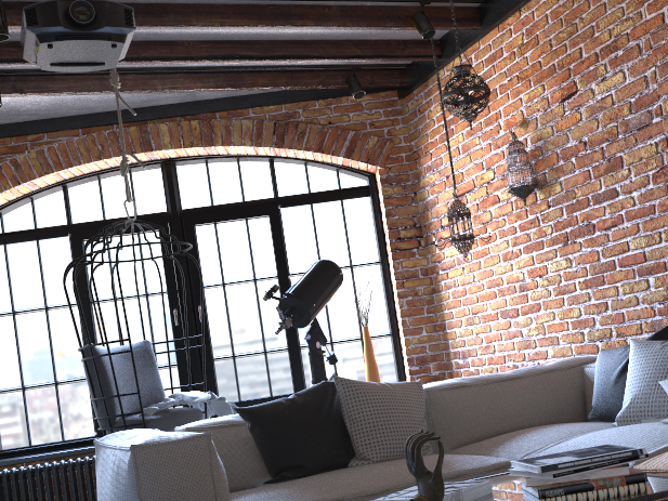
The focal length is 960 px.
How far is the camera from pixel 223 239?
44.7m

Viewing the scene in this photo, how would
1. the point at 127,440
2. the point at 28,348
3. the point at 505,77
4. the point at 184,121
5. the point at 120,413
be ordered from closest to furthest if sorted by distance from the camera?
the point at 127,440 < the point at 120,413 < the point at 505,77 < the point at 184,121 < the point at 28,348

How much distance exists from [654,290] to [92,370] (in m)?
2.81

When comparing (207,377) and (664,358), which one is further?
(207,377)

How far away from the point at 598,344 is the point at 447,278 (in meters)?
1.64

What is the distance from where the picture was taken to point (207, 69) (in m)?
6.00

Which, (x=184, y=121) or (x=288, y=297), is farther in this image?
(x=184, y=121)

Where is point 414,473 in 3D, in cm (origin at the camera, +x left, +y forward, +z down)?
(-17, 199, 47)

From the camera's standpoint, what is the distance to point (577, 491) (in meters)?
2.10

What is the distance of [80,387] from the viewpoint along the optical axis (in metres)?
42.8

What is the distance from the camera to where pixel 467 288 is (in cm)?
610

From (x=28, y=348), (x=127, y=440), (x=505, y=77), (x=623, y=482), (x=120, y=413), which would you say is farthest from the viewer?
(x=28, y=348)

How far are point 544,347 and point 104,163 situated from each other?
3.26 m

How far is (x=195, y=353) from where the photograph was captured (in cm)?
671

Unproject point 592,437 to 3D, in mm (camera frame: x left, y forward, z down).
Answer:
(-925, 3358, 669)

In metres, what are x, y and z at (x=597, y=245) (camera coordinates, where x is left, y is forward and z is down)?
(-1.32, 4.77, -0.03)

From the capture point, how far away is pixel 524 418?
4210 mm

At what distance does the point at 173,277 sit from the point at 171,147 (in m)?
0.90

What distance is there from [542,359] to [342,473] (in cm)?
215

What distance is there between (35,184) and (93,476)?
2.01 meters

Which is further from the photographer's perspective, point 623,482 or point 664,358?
point 664,358

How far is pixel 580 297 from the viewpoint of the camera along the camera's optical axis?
4935mm

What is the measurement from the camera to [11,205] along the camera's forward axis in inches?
266
